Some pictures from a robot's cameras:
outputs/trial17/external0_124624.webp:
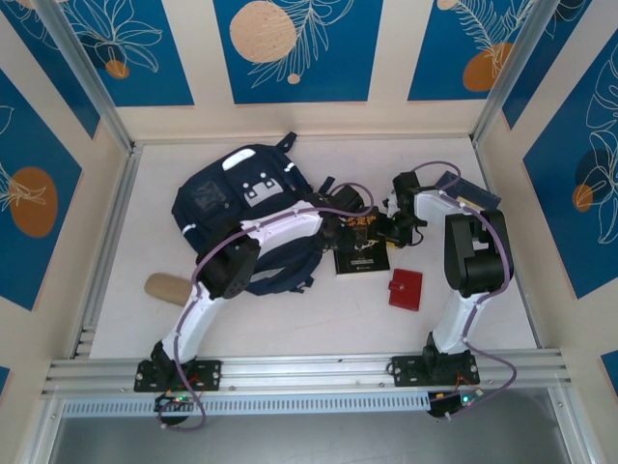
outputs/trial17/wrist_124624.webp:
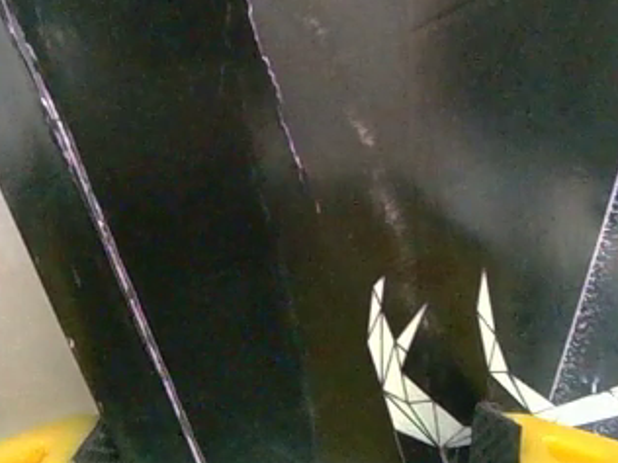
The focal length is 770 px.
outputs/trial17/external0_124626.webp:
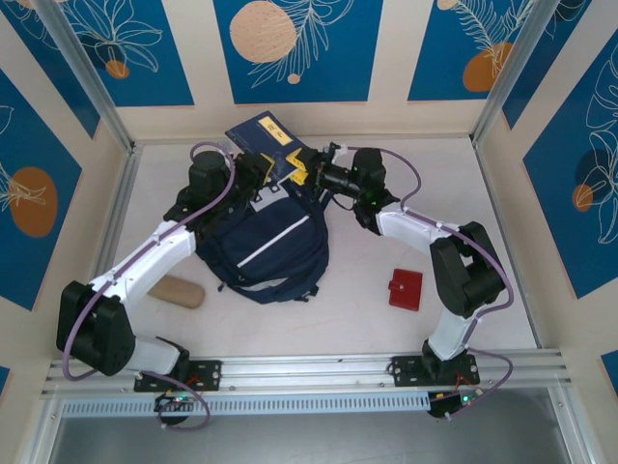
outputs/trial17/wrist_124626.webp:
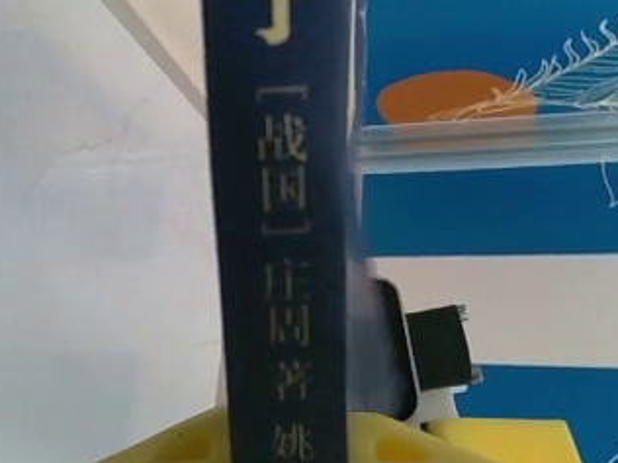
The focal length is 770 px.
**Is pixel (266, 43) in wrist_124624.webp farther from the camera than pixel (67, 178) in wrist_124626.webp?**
No

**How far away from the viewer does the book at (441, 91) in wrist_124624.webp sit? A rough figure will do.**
Approximately 3 in

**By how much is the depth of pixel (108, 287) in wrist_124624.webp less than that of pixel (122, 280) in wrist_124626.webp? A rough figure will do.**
21 in

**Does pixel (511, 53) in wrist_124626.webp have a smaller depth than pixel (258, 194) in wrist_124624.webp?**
No

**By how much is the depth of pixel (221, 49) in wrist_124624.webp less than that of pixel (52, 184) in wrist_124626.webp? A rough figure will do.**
17 in

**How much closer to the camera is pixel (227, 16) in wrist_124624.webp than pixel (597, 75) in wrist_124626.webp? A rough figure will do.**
26 in

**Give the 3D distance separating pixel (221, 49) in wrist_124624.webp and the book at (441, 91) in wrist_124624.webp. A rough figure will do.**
Approximately 1 in

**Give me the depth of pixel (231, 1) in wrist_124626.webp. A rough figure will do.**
Approximately 2 in

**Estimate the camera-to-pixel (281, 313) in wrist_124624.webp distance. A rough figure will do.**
Approximately 3 in

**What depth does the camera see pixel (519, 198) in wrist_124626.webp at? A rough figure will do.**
Approximately 32 in

